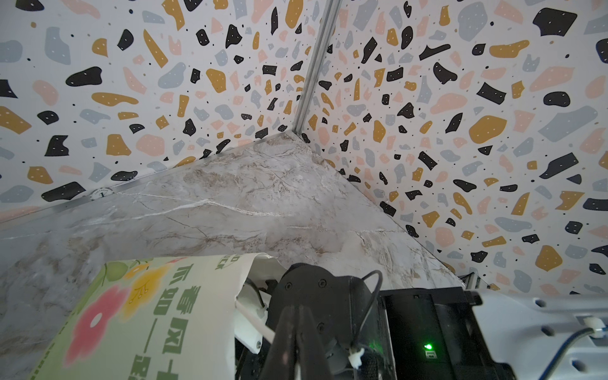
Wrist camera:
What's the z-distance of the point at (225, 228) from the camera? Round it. 19 inches.
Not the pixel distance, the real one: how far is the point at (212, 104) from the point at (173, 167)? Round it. 7 inches.
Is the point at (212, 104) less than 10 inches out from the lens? No.
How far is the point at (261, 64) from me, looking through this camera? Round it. 22 inches.
